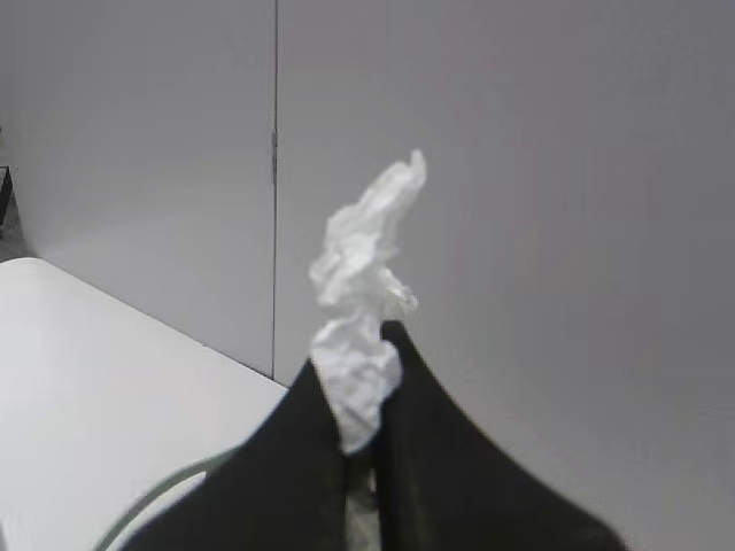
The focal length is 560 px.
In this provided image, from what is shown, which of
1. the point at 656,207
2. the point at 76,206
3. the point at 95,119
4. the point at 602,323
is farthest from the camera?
the point at 76,206

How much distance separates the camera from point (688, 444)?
333 mm

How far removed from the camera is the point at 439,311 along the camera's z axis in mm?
410

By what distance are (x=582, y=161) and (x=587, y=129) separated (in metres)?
0.018

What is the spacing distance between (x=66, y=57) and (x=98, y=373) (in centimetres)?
32.6

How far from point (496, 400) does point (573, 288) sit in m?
0.106

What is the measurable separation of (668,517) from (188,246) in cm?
46.5

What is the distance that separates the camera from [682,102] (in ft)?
0.917

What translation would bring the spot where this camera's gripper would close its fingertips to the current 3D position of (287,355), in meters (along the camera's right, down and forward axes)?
(-0.077, 0.071, 0.416)

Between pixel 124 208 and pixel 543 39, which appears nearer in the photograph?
pixel 543 39

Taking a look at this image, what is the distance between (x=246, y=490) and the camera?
0.215 ft

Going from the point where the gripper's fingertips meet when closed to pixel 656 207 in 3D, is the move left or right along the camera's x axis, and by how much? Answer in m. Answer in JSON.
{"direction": "right", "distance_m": 0.153}

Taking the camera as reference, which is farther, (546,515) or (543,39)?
(543,39)

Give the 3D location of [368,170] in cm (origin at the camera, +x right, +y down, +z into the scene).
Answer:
(-0.1, -6.2, 41.6)

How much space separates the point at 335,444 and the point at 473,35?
1.023 ft

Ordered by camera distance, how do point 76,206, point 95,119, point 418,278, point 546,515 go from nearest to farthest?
1. point 546,515
2. point 418,278
3. point 95,119
4. point 76,206

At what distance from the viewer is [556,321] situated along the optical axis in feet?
1.180

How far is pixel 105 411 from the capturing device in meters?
0.513

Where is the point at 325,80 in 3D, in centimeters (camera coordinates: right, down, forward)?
(-3.3, -12.7, 41.3)

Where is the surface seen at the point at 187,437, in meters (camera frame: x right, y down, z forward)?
(-0.158, 0.159, 0.492)

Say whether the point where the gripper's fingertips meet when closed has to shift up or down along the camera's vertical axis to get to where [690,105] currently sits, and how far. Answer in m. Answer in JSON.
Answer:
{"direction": "up", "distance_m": 0.099}

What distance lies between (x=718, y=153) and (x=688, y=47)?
5.3 centimetres

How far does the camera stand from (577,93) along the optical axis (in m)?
0.309

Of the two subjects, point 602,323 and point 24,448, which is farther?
point 24,448

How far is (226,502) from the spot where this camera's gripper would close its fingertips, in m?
0.060

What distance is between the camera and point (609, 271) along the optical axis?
32.8 centimetres

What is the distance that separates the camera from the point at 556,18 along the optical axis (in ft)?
1.007
